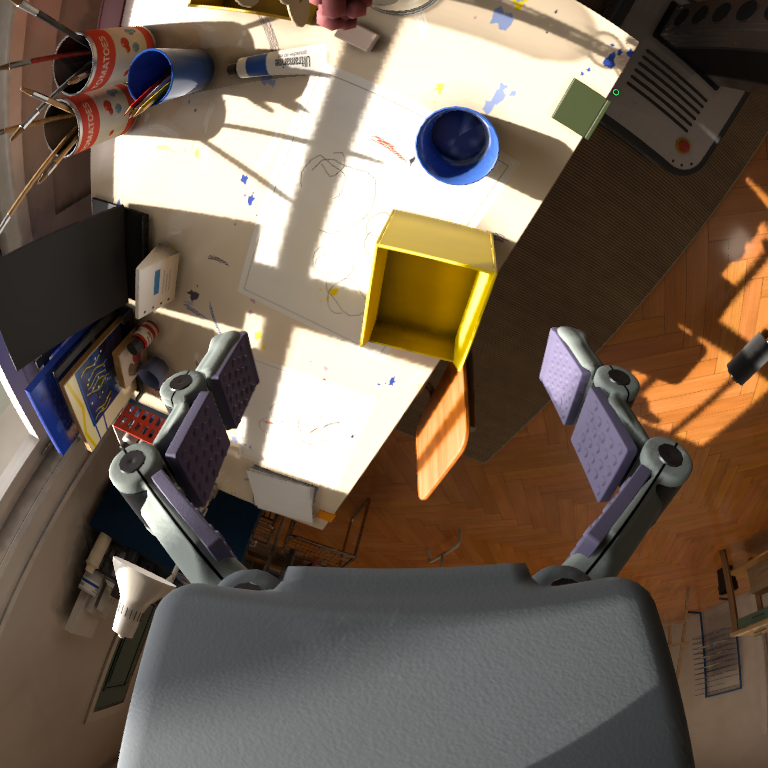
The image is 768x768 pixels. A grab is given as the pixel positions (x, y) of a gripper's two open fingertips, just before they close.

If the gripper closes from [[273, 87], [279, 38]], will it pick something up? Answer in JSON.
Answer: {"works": true}

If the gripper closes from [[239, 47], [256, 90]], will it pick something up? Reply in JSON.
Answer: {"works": true}

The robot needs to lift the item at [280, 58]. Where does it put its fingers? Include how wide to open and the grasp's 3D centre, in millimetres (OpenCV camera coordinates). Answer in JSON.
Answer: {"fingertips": [[273, 45], [275, 82]], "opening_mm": 54, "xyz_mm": [-143, -418, 386]}

